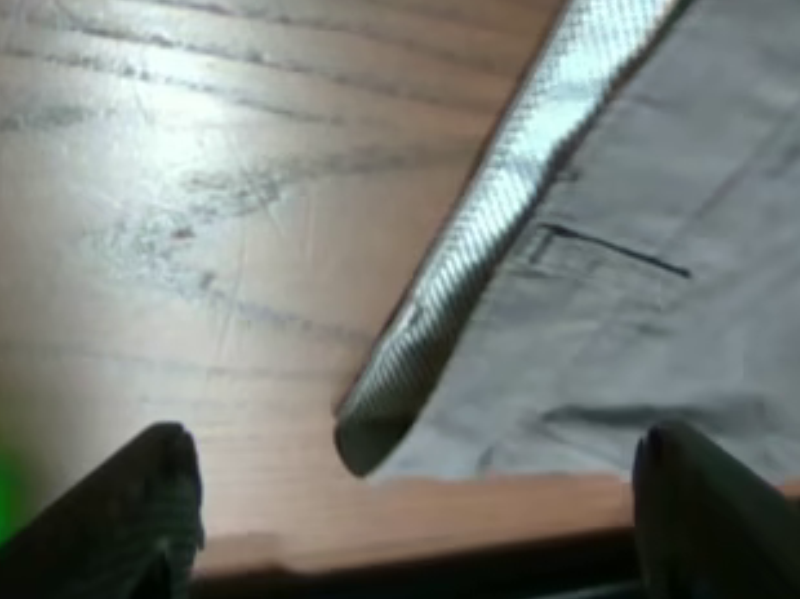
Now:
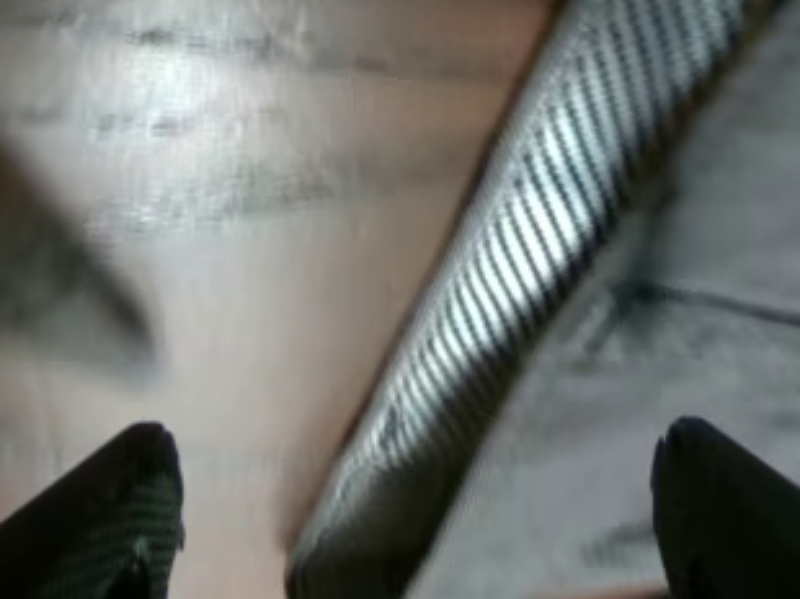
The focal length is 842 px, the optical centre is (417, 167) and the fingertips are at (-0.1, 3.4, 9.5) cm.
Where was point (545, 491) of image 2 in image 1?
[505, 350]
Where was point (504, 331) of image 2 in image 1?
[486, 252]
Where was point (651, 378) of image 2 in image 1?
[567, 286]
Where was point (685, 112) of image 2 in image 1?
[582, 133]
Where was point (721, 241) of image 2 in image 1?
[602, 205]
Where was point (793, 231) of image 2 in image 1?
[641, 202]
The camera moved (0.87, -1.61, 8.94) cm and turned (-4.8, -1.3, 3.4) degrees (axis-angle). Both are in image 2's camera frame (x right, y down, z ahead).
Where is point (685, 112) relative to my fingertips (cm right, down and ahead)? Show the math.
Match in image 1: (582, 133)
Lens distortion: small
Corrected for the turn = (582, 133) rotated by (4.8, 1.3, -3.4) degrees = (599, 51)
Shift in x = 599 - 685 = -86 px
Pixels from centre = 599 - 417 = 182 px
Depth = (focal length * move right - pixels from centre * move ahead) / shift = (842 * 0.87 - 182 * 8.94) / (-86) = (732.54 - 1627.08) / (-86) = -894.54 / (-86) = 10.4 cm
Right of the camera = (x - centre x) * depth / focal length = (685 - 417) * 10.4 / 842 = 3.3 cm
Down from the camera = (y - centre y) * depth / focal length = (112 - 167) * 10.4 / 842 = -0.7 cm
Offset = (right, down, depth) - fingertips = (3.3, -0.7, 10.4) - (-0.1, 3.4, 9.5) = (3.4, -4.1, 0.9) cm
Would closing now pinch that exact spot? no
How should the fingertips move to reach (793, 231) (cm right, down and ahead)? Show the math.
Match in image 1: (641, 202)
Lens distortion: small
Corrected for the turn = (641, 202) rotated by (4.8, 1.3, -3.4) degrees = (661, 117)
Shift in x = 661 - 793 = -132 px
Pixels from centre = 661 - 417 = 244 px
Depth = (focal length * move right - pixels from centre * move ahead) / shift = (842 * 0.87 - 244 * 8.94) / (-132) = (732.54 - 2181.36) / (-132) = -1448.82 / (-132) = 11.0 cm
Right of the camera = (x - centre x) * depth / focal length = (793 - 417) * 11.0 / 842 = 4.9 cm
Down from the camera = (y - centre y) * depth / focal length = (231 - 167) * 11.0 / 842 = 0.8 cm
Offset = (right, down, depth) - fingertips = (4.9, 0.8, 11.0) - (-0.1, 3.4, 9.5) = (5.0, -2.6, 1.5) cm
Would closing now pinch that exact spot? no
